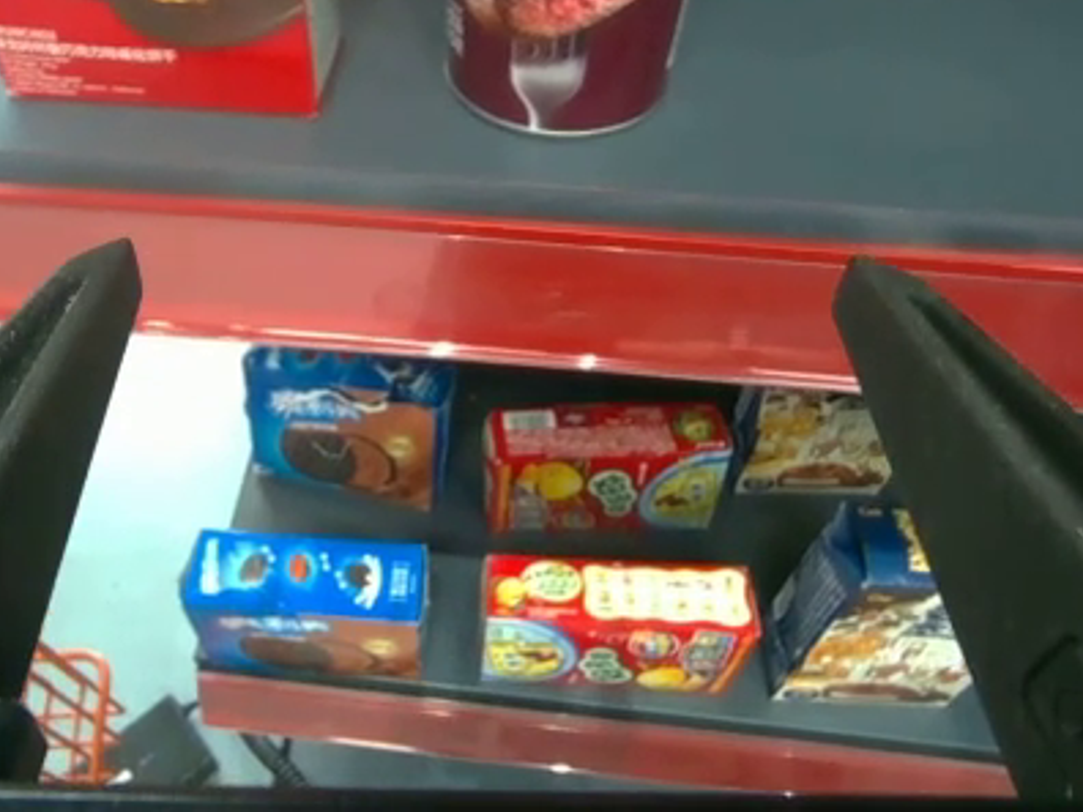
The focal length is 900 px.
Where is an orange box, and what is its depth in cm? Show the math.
Pixel: (649, 624)
Edge pixels: (488, 618), (758, 631)
Size in pixels = sqrt((758 - 488)^2 + (631 - 618)^2) = 270 px
True size ≈ 13.8 cm
Depth = focal length * true size / size in pixels = 900 * 13.8 / 270 = 46.0 cm
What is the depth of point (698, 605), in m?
0.464
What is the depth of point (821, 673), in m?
0.471
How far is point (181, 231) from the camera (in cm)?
23.7
